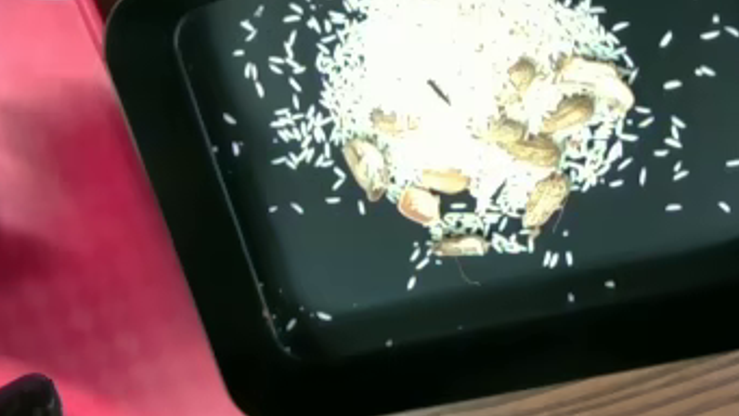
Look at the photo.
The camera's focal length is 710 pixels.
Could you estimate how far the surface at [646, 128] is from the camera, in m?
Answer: 0.269
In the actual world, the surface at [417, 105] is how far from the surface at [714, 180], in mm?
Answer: 121
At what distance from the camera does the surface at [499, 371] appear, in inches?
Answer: 11.5
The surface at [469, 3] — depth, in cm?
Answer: 26.4
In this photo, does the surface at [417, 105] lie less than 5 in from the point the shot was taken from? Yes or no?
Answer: no
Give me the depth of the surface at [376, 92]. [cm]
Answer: 28.2
